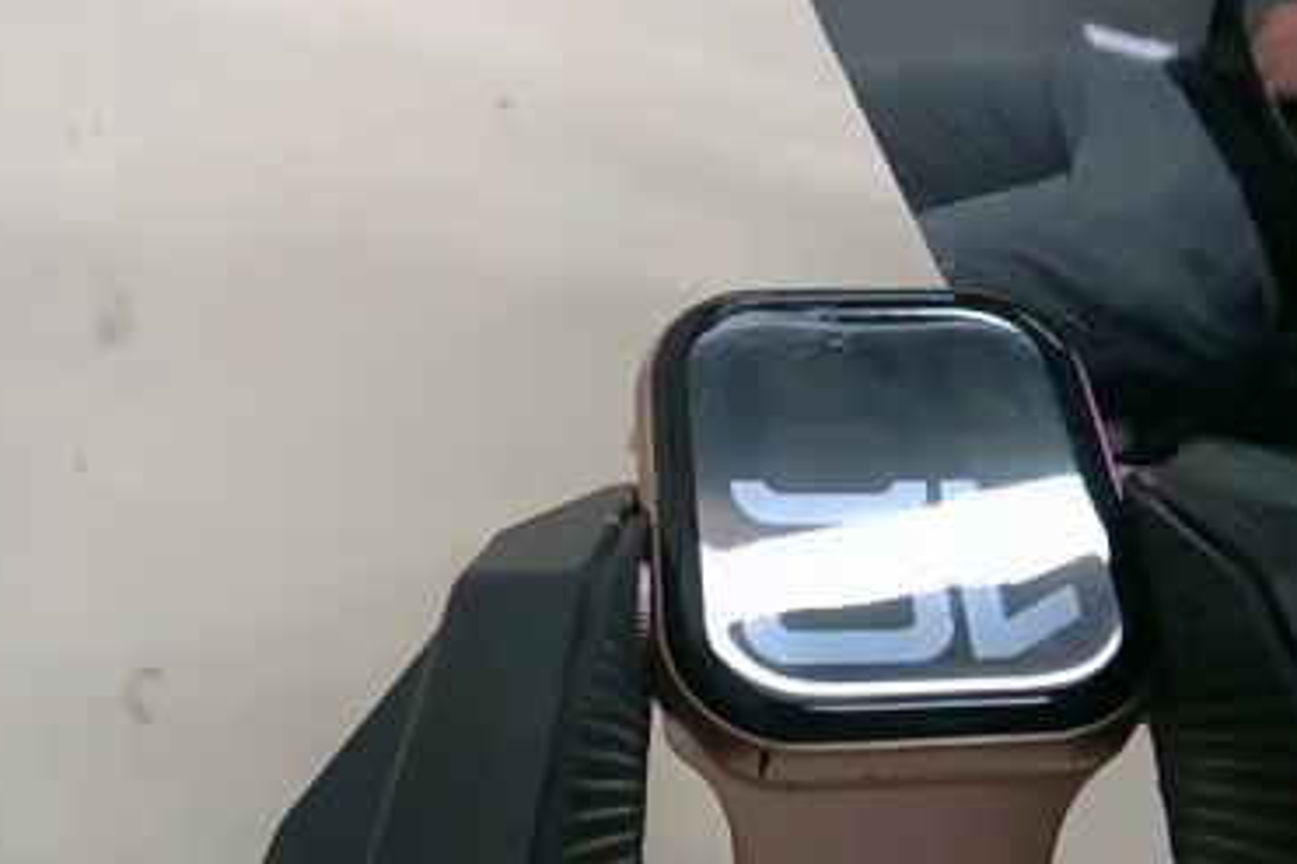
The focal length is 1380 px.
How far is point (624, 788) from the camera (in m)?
0.084
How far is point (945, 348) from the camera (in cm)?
11.1
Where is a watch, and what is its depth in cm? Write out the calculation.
Position in the image: (900, 666)
Opposite edges: (700, 771), (1119, 744)
Apparent span = √((1119 - 700)² + (771 - 744)²) = 420 px
Actual span ≈ 2.8 cm
Distance = focal length · actual span / apparent span = 1380 · 2.8 / 420 = 9.2 cm
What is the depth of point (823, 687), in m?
0.088
